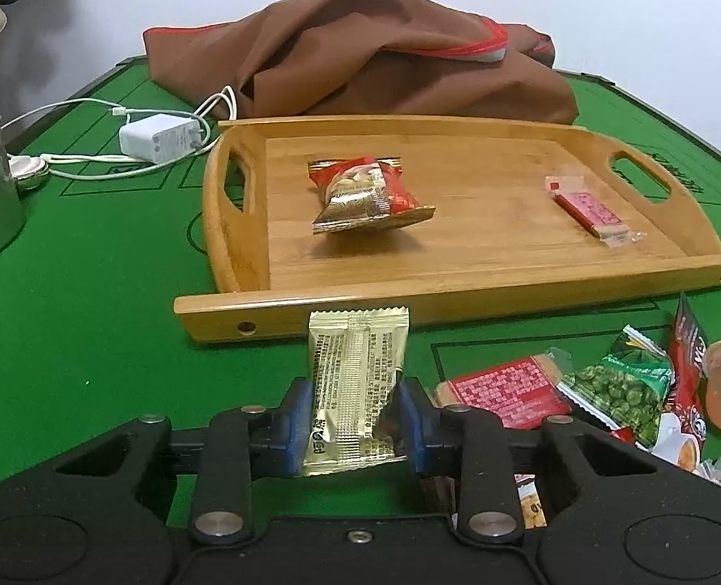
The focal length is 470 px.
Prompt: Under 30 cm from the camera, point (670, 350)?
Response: yes

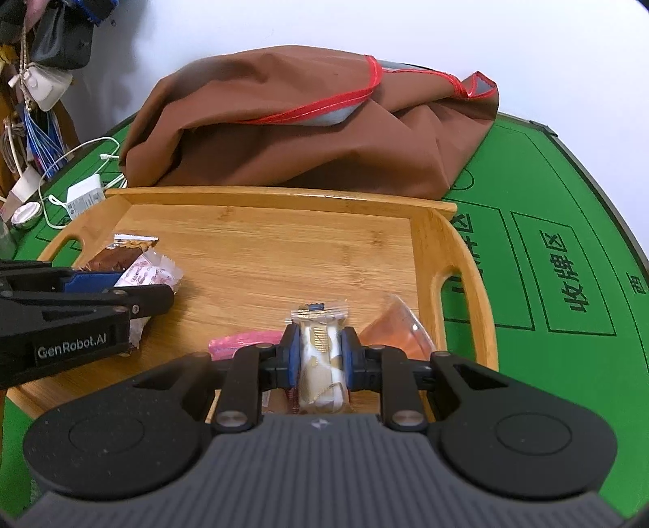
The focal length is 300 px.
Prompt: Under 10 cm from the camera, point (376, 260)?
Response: no

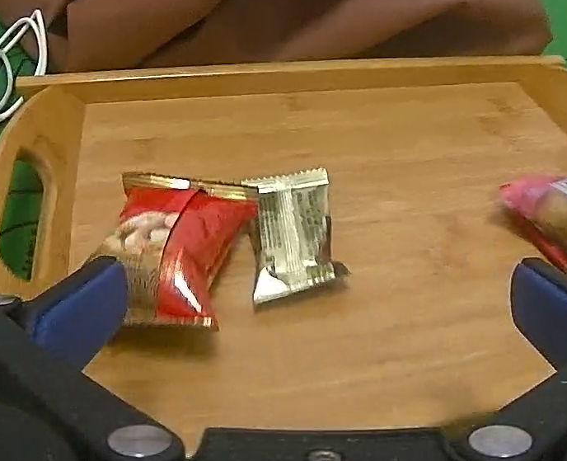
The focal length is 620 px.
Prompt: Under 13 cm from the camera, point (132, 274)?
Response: no

